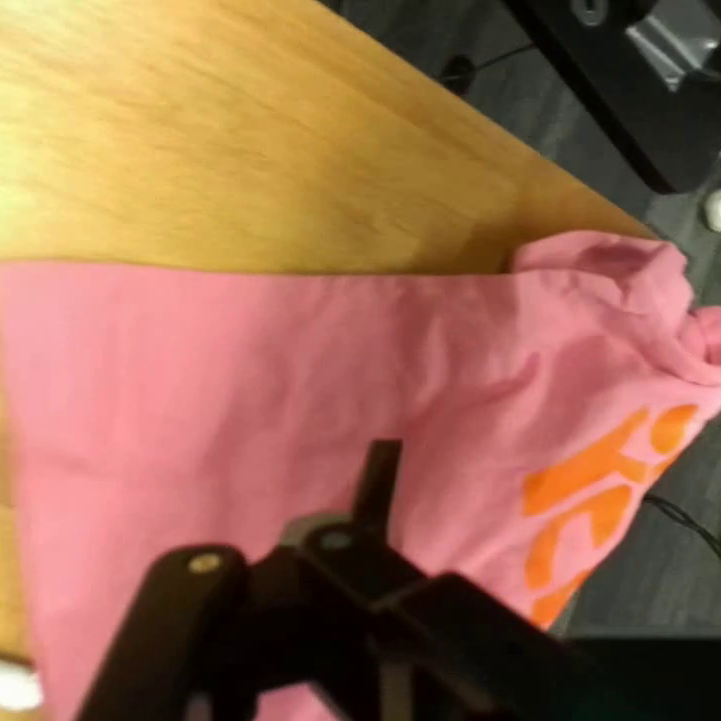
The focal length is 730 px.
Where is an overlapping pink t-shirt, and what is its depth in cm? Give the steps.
Pixel: (207, 387)
Edges: (16, 494), (702, 425)
Span in pixels = √((702 − 16)² + (494 − 425)²) = 689 px
Actual span ≈ 26.9 cm
Distance from the camera = focal length × actual span / span in pixels = 730 × 26.9 / 689 = 28.5 cm
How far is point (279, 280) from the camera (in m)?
0.285
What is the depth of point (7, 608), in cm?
25.4
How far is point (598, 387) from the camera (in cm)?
31.1
